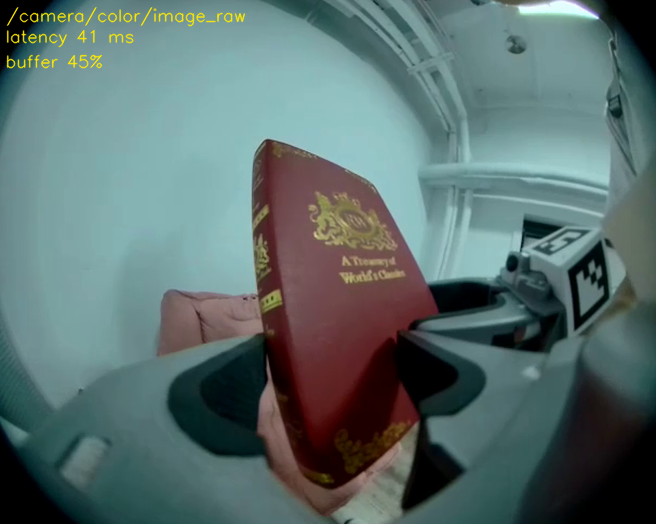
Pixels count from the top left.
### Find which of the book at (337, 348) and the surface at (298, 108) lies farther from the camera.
The surface at (298, 108) is the more distant one.

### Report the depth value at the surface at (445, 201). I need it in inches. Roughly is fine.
That's 73 inches.

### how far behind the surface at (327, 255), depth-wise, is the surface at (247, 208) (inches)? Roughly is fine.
It's 25 inches deeper.

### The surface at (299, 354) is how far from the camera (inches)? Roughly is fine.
Its depth is about 3 inches.

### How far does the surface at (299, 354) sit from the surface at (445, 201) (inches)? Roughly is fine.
About 100 inches.

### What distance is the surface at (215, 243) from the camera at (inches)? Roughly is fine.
27 inches from the camera.

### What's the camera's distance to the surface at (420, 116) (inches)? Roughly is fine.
It's 56 inches away.

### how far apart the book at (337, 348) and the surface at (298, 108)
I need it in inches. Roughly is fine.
Just about 44 inches.

